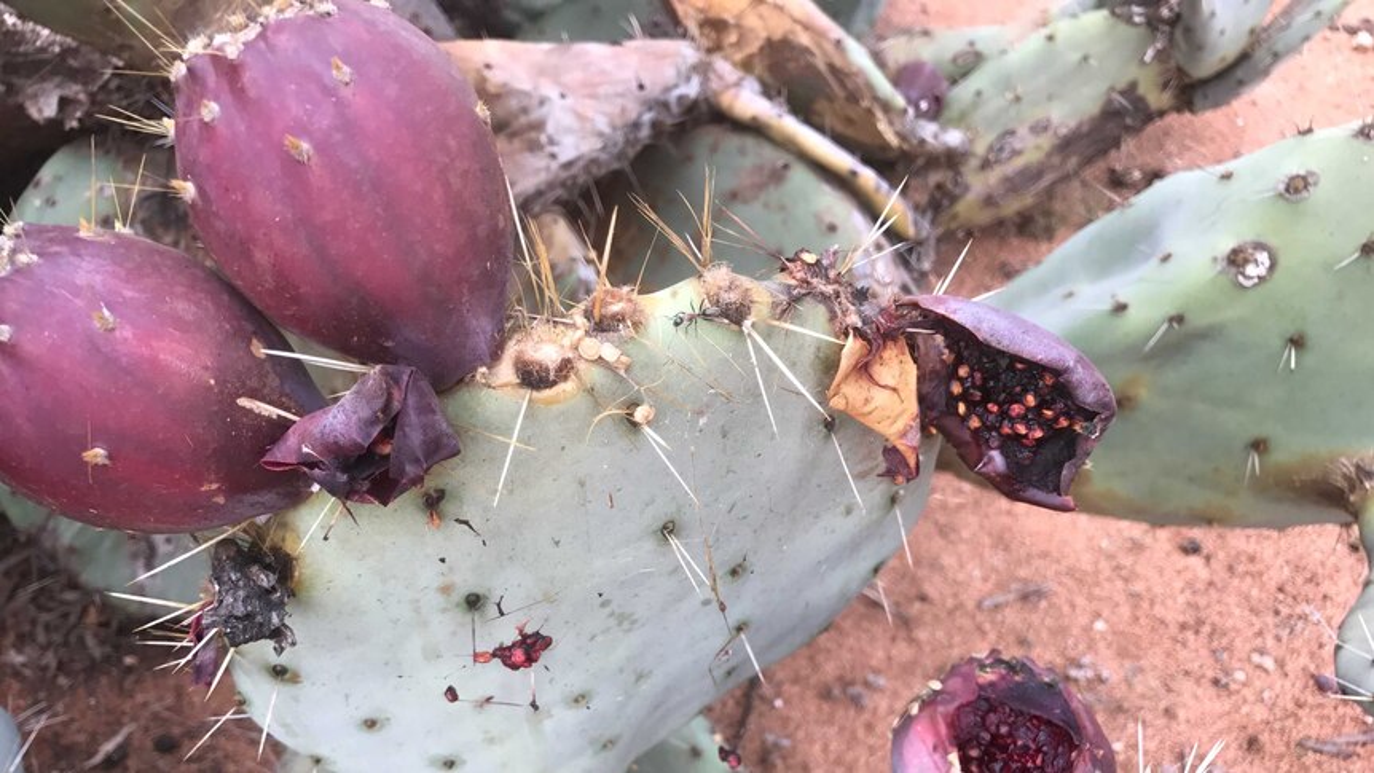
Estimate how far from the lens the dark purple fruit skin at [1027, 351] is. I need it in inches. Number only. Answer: 10.7
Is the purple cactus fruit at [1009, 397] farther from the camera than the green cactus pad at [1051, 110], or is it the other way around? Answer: green cactus pad
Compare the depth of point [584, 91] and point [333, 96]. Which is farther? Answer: point [584, 91]
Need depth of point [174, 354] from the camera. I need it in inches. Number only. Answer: 9.5
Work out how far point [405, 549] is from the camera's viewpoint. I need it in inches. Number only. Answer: 10.8
